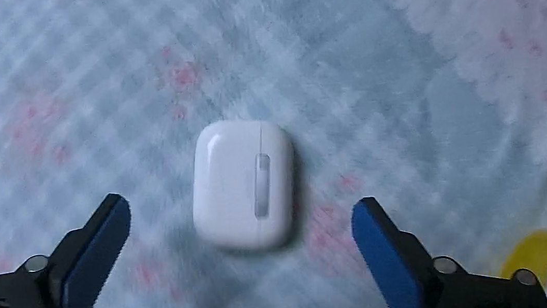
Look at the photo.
> Does the white earbud case at pixel 242,186 fit in 2 centimeters of space side to side?
[A] Yes [B] No
B
> Is it the fluffy pale blanket at pixel 35,31 or the white earbud case at pixel 242,186 that's farther from the camera?
[A] the fluffy pale blanket [B] the white earbud case
A
